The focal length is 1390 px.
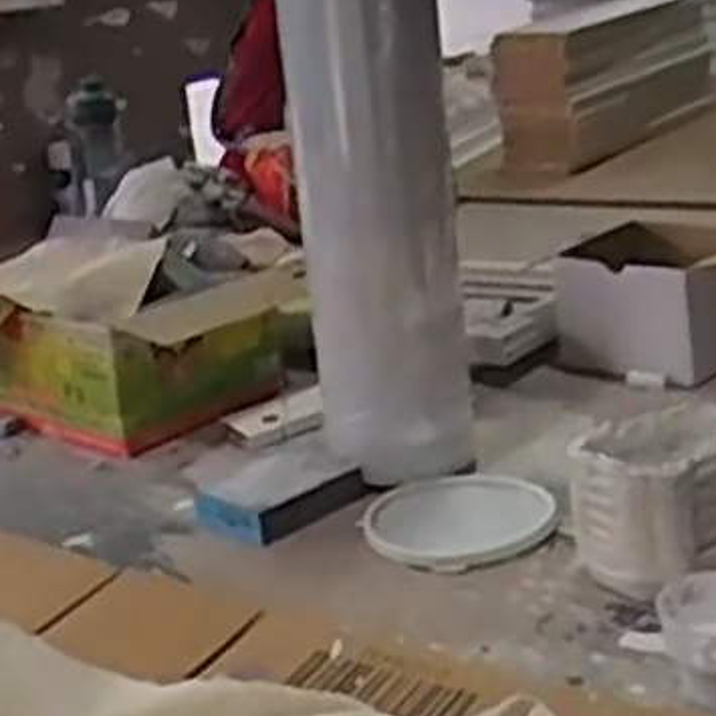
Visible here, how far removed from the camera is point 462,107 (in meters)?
2.077

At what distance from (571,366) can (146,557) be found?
452mm

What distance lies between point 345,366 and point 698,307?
0.337 m

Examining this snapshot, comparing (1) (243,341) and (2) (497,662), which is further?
(1) (243,341)

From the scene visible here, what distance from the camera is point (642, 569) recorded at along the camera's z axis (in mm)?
808

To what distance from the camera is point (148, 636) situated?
835mm

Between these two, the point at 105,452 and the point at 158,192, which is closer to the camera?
the point at 105,452

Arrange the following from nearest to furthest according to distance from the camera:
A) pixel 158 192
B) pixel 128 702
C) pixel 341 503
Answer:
pixel 128 702 < pixel 341 503 < pixel 158 192

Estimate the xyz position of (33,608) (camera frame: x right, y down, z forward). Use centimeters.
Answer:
(-19.9, 15.3, 85.4)

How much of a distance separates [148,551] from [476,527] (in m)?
0.222

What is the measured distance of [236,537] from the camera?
3.071 ft

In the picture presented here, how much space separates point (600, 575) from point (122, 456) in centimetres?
41.9

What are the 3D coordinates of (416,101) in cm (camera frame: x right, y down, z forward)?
(3.8, -16.6, 89.9)

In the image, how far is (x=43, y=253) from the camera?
4.098ft

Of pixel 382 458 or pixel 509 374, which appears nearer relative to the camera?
pixel 382 458

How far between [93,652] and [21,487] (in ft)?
0.910

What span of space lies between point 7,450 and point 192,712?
0.518m

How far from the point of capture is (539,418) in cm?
116.3

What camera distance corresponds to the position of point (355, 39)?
35.13 inches

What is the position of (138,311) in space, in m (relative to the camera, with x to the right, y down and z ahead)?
(-0.178, -0.038, 1.120)

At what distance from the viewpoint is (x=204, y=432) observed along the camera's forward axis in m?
1.142

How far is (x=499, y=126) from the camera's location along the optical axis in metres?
2.001

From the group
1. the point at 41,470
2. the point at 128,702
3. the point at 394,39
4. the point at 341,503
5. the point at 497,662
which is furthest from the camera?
the point at 41,470
